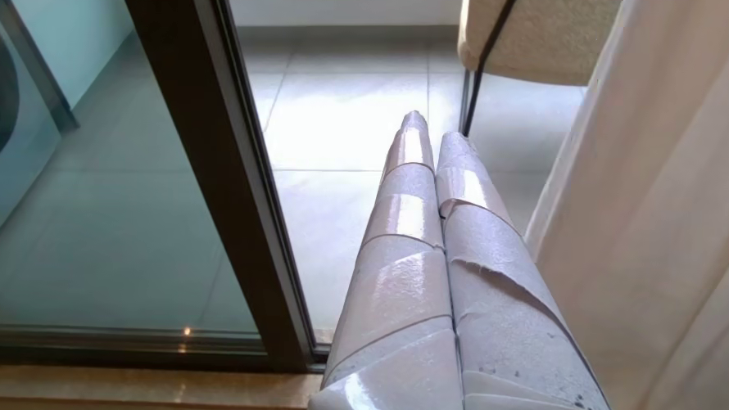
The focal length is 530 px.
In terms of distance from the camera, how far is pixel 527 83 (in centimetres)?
202.2

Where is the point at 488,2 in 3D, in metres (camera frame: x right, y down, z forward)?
(0.314, -0.515, 1.331)

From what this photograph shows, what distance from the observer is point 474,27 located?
1.417 m

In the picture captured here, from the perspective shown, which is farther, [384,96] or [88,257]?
[384,96]

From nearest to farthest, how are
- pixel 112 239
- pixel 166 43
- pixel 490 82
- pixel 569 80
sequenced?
1. pixel 166 43
2. pixel 112 239
3. pixel 569 80
4. pixel 490 82

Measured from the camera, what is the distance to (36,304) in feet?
3.861

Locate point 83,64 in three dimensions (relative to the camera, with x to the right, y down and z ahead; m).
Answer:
(-0.369, -0.185, 0.707)

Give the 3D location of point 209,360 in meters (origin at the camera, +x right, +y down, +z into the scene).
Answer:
(-0.364, 0.365, 1.262)

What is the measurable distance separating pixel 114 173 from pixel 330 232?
2.738 feet

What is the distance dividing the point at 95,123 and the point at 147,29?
21.2 centimetres

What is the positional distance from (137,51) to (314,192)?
108.4 centimetres

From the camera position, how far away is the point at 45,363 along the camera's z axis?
4.334 feet

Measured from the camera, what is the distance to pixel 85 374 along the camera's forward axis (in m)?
1.304

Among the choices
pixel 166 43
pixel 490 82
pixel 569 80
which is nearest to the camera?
pixel 166 43

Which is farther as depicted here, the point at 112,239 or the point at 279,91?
the point at 279,91

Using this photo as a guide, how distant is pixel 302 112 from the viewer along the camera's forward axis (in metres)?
2.028

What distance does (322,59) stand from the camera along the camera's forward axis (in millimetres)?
2268

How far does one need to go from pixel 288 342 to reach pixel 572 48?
3.311 feet

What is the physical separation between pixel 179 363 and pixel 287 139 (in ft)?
2.979

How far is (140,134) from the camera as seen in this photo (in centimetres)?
78.5

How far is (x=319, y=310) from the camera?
4.744ft

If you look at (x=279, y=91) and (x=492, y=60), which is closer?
(x=492, y=60)

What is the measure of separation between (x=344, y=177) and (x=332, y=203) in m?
0.121
